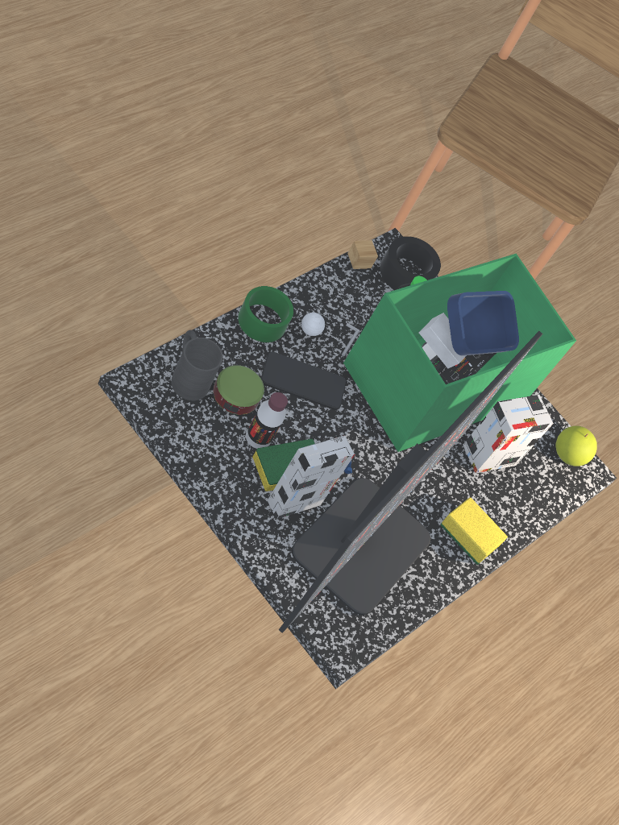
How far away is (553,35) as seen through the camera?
3.499 metres

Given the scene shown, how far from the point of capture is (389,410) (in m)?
2.386

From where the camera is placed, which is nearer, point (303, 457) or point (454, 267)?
point (303, 457)

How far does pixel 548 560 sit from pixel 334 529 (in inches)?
49.12

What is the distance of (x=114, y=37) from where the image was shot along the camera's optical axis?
3852 millimetres

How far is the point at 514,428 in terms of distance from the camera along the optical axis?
231.2cm

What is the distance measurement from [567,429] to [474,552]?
0.328m

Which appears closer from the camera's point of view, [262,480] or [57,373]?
[262,480]

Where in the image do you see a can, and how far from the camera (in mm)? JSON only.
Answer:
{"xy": [238, 390], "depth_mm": 2324}

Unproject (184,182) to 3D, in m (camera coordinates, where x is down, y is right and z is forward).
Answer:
(-0.625, -0.338, 3.649)

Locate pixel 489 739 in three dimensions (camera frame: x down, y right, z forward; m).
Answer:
(0.745, 0.410, 3.060)

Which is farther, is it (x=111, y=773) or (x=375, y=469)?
(x=111, y=773)

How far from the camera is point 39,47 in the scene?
374.4cm

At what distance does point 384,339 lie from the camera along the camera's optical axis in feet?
7.664

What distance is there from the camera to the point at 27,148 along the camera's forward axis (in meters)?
3.543

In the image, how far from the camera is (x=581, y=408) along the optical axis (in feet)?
12.027

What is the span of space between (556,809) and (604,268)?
5.445 ft

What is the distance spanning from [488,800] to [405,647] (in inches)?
15.15
